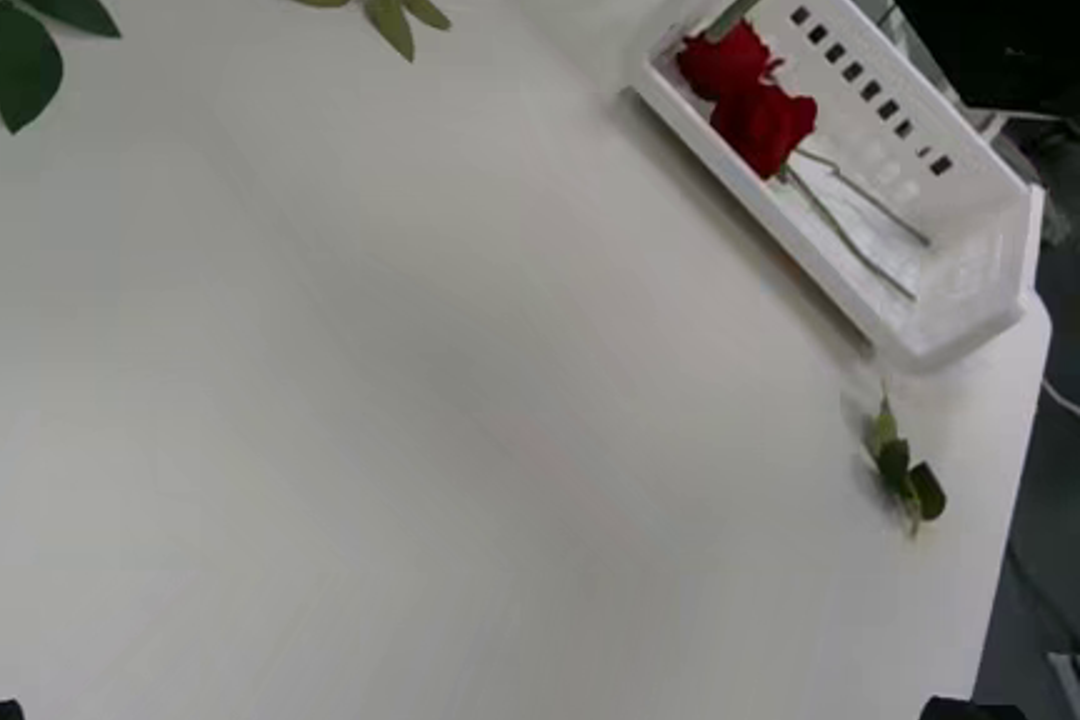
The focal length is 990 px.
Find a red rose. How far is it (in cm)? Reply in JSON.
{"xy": [766, 131], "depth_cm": 79.0}
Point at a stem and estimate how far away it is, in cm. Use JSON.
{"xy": [791, 176], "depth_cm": 88.6}
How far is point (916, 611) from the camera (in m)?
0.652
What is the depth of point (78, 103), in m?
0.499
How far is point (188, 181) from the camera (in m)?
0.512
